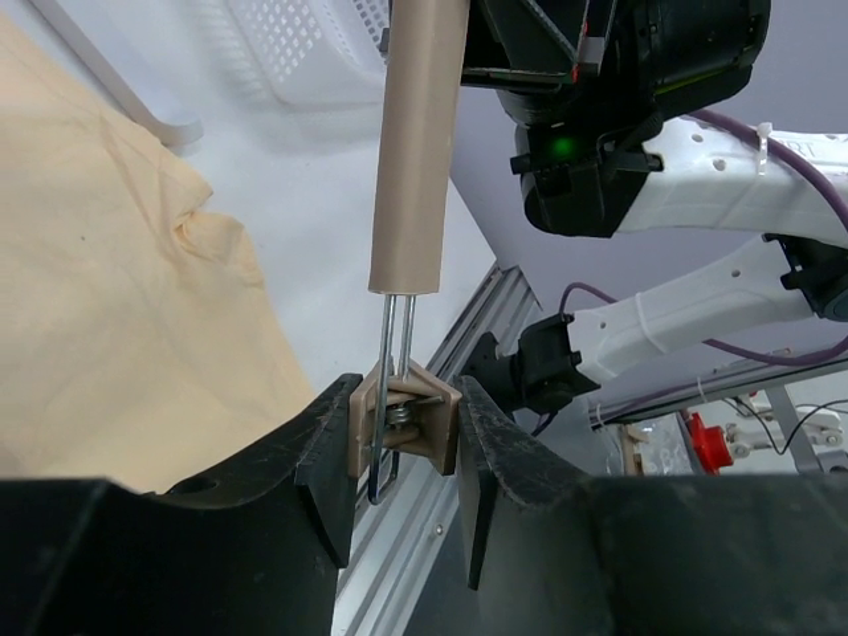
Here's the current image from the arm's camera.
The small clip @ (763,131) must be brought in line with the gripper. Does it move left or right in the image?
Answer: Left
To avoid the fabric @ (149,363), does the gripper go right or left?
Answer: Right
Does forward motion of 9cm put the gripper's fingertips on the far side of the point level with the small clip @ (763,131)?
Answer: No
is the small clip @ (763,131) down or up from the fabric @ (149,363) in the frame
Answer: Up
